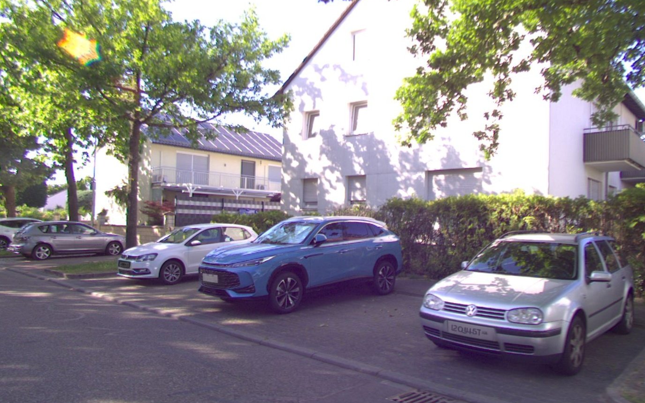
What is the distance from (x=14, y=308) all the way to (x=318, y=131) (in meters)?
12.3

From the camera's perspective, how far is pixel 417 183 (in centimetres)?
1553

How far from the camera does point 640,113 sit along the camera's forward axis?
821 inches

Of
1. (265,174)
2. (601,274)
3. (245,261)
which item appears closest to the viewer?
(601,274)

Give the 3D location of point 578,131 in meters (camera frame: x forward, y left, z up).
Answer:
(14.75, -8.26, 2.19)

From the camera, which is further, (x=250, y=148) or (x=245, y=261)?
(x=250, y=148)

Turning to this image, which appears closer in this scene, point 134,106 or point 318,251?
point 318,251

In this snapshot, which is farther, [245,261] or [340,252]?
[340,252]

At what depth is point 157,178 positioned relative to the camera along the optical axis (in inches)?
1168

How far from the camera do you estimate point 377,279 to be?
9.88 metres

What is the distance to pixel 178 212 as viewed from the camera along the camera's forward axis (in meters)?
27.1

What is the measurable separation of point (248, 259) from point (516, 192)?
6.54 metres

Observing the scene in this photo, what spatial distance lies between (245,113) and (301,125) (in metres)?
4.73

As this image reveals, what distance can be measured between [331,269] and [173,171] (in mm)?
24469

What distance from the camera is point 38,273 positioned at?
1470 centimetres

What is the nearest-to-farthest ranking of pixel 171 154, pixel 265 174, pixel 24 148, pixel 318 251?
pixel 318 251 < pixel 24 148 < pixel 171 154 < pixel 265 174

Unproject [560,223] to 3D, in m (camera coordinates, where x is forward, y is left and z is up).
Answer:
(9.78, -5.11, -0.45)

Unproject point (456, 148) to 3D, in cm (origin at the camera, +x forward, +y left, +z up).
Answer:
(1463, -423, 162)

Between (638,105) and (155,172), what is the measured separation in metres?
26.4

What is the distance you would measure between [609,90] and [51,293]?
41.5ft

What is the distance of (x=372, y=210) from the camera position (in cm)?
1362

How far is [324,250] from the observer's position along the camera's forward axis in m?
8.69

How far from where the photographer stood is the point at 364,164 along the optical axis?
17.2 metres
